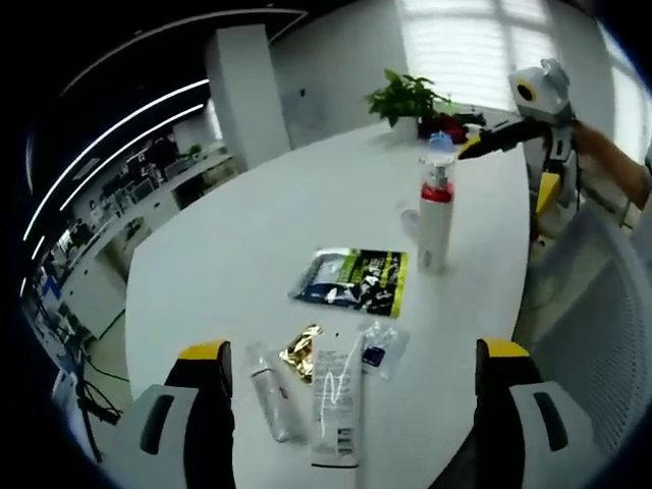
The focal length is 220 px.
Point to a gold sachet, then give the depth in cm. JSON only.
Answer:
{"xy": [301, 351], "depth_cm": 23.8}

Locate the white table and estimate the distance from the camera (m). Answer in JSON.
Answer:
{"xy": [255, 224], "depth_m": 0.502}

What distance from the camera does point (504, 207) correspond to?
39.7 centimetres

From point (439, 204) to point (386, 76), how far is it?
1023 mm

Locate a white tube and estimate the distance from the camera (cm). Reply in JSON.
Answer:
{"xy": [334, 402], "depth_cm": 16.5}

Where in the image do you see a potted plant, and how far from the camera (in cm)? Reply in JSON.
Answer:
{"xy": [408, 97], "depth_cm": 79.0}

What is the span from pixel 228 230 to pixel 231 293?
247 mm

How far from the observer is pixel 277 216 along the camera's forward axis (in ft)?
1.672

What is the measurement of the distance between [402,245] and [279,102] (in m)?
2.871

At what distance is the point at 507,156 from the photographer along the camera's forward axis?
0.683 m

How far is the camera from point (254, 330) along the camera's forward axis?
0.270 meters

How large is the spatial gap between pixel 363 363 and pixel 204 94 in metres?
5.935

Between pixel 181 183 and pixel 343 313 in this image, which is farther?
pixel 181 183

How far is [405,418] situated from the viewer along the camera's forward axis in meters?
0.161

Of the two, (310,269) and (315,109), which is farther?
(315,109)

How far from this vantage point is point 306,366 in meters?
0.223

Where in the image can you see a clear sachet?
(379,346)

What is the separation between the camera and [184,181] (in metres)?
1.591

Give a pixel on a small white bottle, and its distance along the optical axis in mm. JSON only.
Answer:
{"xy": [270, 392], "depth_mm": 176}

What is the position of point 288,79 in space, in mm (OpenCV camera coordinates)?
(-876, -2558, 2383)

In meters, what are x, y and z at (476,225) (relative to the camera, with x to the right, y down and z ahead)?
(0.251, -0.050, 0.365)

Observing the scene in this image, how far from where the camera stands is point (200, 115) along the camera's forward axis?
3.495 m

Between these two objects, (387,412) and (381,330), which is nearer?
(387,412)
